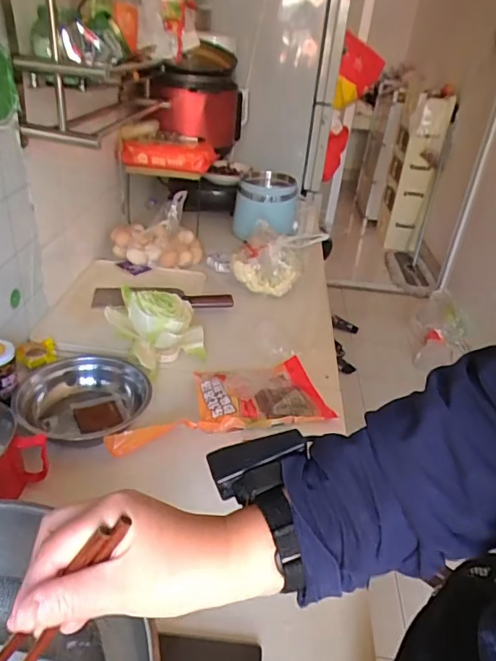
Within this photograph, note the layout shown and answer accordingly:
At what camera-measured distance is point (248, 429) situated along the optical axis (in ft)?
2.494

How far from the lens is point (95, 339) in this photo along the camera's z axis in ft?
3.034

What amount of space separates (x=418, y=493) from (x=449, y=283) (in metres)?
2.217

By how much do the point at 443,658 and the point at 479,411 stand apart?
21.2cm

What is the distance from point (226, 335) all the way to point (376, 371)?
4.443 ft

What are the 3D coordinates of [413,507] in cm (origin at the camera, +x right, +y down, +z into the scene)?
(10.3, 11.0, 30.8)

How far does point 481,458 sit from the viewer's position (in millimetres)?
307

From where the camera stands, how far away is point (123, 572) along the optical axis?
0.284 metres

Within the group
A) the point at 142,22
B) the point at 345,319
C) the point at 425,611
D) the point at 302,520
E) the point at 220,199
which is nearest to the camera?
the point at 302,520

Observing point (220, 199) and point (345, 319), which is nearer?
point (220, 199)

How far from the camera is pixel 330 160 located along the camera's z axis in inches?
82.20

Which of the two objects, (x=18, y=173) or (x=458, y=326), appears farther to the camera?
(x=458, y=326)

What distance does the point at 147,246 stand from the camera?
1196 mm

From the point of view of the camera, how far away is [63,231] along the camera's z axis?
3.949 ft

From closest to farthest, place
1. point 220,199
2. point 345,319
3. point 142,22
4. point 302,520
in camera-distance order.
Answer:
point 302,520 < point 142,22 < point 220,199 < point 345,319

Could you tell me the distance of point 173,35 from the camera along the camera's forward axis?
1095 millimetres

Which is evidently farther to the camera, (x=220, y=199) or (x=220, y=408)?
(x=220, y=199)

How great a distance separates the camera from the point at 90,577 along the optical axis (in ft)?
0.921

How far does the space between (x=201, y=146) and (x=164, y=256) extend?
0.301 m

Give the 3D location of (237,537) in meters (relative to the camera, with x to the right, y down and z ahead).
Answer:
(-0.007, 0.129, 0.308)

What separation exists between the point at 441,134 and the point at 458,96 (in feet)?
0.613

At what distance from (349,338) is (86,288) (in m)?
1.415

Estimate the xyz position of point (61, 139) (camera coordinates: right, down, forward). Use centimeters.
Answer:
(-30.0, -30.8, 80.0)
